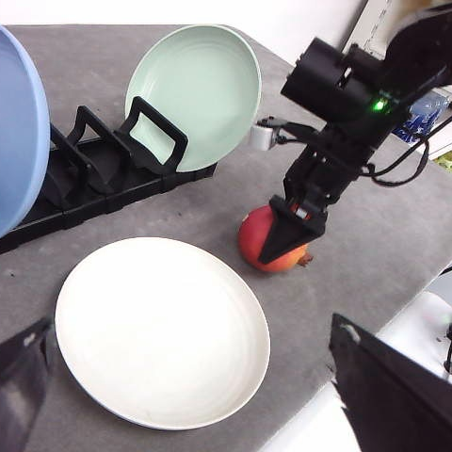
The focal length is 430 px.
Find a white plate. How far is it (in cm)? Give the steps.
Pixel: (164, 334)
Opposite edges: (64, 284), (260, 382)
Size in pixels = sqrt((260 - 64)^2 + (382 - 284)^2) = 219 px
Actual size: about 20.2 cm
Depth = focal length * actual size / size in pixels = 430 * 20.2 / 219 = 39.7 cm
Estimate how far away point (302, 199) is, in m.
0.453
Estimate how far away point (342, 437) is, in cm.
40.2
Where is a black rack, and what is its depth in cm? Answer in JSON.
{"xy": [103, 178], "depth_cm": 54.2}
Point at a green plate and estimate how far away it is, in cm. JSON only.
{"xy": [199, 75], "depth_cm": 60.7}
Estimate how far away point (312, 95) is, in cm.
40.9
